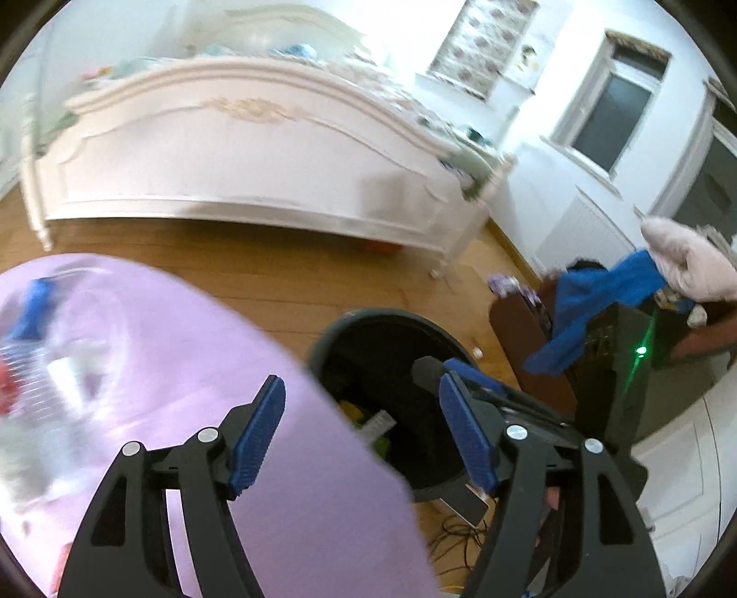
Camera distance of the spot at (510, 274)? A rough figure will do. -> The depth of the spot at (510, 274) is 182 cm.
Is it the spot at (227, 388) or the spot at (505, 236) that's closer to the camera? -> Checking the spot at (227, 388) against the spot at (505, 236), the one with less depth is the spot at (227, 388).
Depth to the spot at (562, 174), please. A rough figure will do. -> Looking through the camera, the spot at (562, 174) is about 151 cm away.
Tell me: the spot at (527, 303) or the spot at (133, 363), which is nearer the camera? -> Weighing the spot at (527, 303) against the spot at (133, 363) for camera distance, the nearer is the spot at (133, 363).
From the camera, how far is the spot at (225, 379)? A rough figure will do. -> The z-distance from the camera to the spot at (225, 379) is 17 cm.
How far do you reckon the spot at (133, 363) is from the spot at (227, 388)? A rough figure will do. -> Straight-line distance, the spot at (133, 363) to the spot at (227, 388): 7 cm.
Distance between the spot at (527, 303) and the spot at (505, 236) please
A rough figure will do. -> The estimated distance from the spot at (505, 236) to the spot at (527, 303) is 120 cm.
